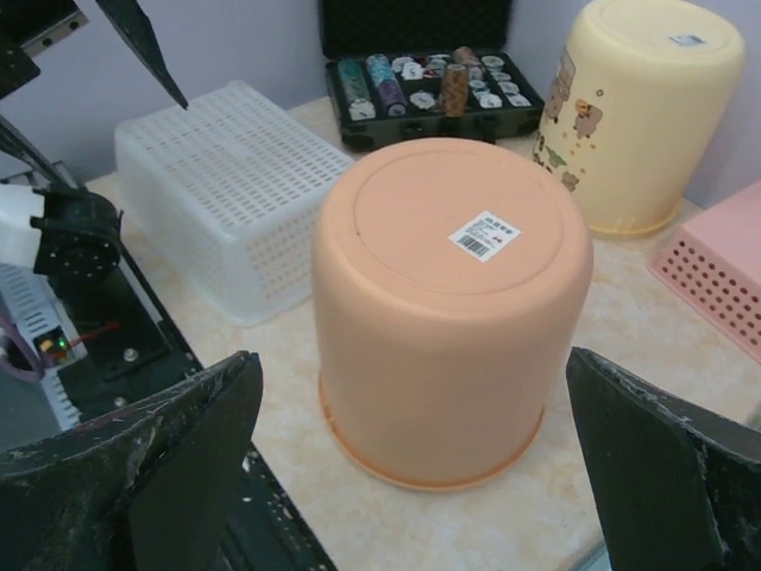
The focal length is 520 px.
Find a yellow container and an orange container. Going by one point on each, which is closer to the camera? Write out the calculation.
Yellow container: pixel (647, 77), depth ≈ 56.1 cm
Orange container: pixel (454, 244), depth ≈ 34.8 cm
Compare the depths: 34.8 < 56.1
Closer: orange container
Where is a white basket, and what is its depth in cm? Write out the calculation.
Position in the image: (230, 173)
Edge pixels: (167, 259), (298, 123)
Size in pixels = sqrt((298 - 167)^2 + (259 - 123)^2) = 189 px
Actual size ≈ 24.1 cm
Distance = focal length * actual size / size in pixels = 520 * 24.1 / 189 = 66.3 cm
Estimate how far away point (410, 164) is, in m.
0.401
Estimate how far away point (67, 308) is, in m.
0.554
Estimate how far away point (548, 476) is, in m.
0.500
